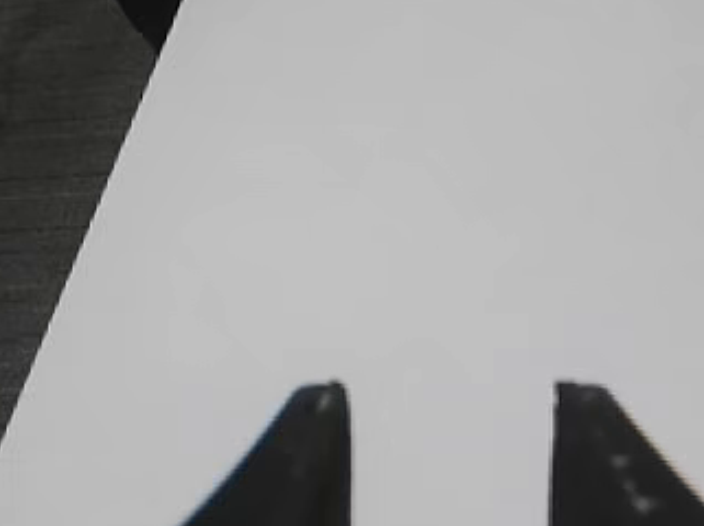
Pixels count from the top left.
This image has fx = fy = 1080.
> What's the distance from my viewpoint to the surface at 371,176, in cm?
It's roughly 42.4 centimeters from the lens.
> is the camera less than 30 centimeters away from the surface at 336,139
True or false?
False
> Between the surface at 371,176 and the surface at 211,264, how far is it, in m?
Roughly 0.070 meters in a straight line.
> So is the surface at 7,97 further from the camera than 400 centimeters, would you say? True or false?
False
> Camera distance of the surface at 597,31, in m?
About 0.437 meters.
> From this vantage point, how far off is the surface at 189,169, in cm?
Estimated at 45.0 centimeters.
